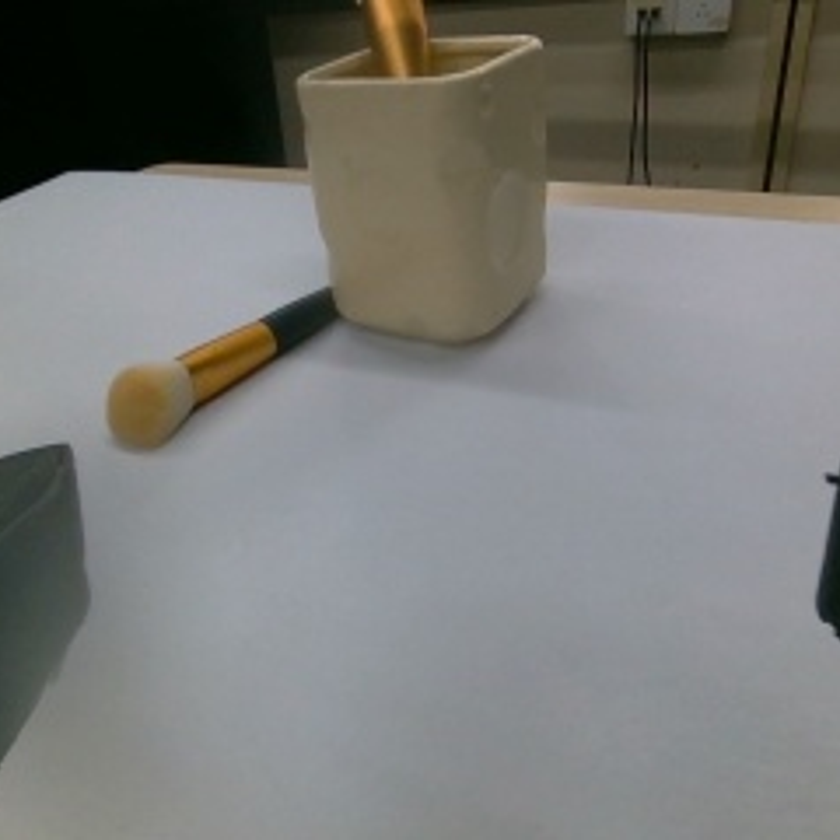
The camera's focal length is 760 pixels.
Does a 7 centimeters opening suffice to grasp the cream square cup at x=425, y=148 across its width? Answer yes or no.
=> No
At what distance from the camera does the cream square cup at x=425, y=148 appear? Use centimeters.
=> ~27.3 centimeters
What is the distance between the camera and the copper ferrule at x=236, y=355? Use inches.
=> ~12.5 inches
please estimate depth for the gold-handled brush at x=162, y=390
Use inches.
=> ~11.2 inches
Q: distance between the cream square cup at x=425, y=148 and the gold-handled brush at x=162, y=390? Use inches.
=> ~5.2 inches
